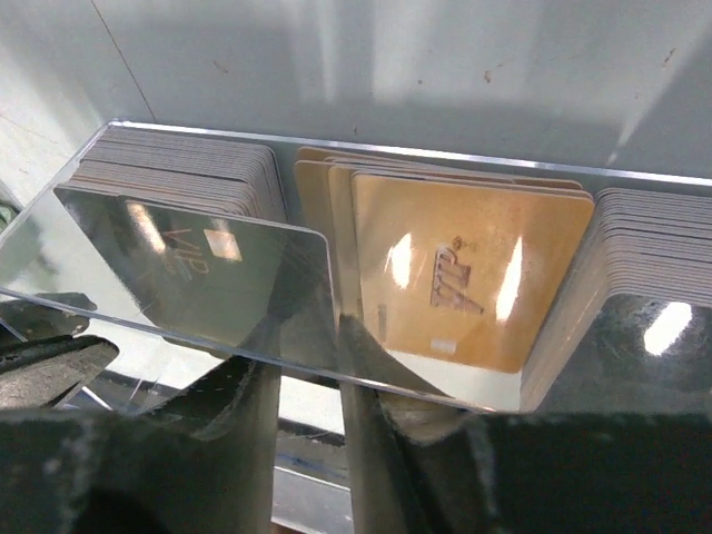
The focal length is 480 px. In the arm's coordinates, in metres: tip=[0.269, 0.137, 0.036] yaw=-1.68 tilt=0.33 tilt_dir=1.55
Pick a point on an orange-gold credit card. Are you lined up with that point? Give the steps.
Orange-gold credit card: at (465, 245)
Spot straight below the gripper: (334, 261)
Offset right in the image ≈ 0.037 m
Offset up in the image ≈ 0.036 m
Image right, in the arm's axes = (cos(yaw), sin(yaw)) = (cos(-1.68), sin(-1.68)) = (-0.109, -0.994)
Image up, in the arm's axes = (-sin(yaw), cos(yaw)) = (0.994, -0.109)
Move = offset right × image right + offset up × image up = 0.037 × (-0.109, -0.994) + 0.036 × (0.994, -0.109) = (0.032, -0.041) m
New position = tip + move = (0.269, 0.137) + (0.032, -0.041) = (0.301, 0.096) m
Distance to move = √(0.032² + (-0.041)²) = 0.052 m
Lined up (within 0.02 m)? 0.052 ≥ 0.02, so no
